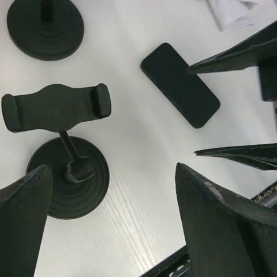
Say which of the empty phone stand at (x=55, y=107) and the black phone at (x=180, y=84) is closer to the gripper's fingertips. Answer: The empty phone stand.
